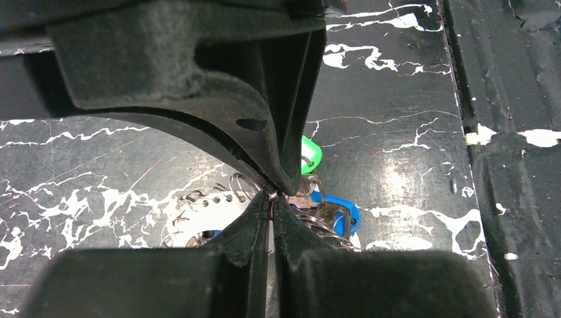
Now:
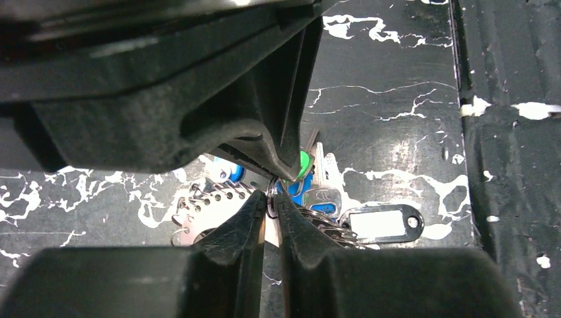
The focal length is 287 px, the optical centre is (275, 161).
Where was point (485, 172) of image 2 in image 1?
[498, 205]
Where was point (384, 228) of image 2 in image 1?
hidden
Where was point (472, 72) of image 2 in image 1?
[473, 99]
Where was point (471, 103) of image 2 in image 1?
[475, 131]
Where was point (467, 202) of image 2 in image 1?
[481, 239]
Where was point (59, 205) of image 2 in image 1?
[42, 252]
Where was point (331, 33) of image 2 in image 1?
[326, 63]
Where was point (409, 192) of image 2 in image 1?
[418, 229]
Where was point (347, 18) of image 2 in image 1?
[342, 47]
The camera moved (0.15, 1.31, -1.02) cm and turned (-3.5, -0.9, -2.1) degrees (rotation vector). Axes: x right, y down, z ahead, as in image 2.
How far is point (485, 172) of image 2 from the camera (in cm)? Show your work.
In image 1: (498, 205)
Lens distortion: small
Corrected for the turn = (498, 205) rotated by (3.5, 0.9, 2.1) degrees = (502, 196)
Parallax in y = 196 - 172 = 24 px
Pixels from centre = 196 - 161 = 35 px
Depth = (focal length · move down - pixels from centre · move ahead) / parallax = (287 · 1.31 - 35 · (-1.02)) / 24 = (375.97 - (-35.7)) / 24 = 411.67 / 24 = 17.2 cm
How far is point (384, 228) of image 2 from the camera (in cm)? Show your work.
In image 1: hidden, so can't triangulate
Depth ≈ 16.9 cm
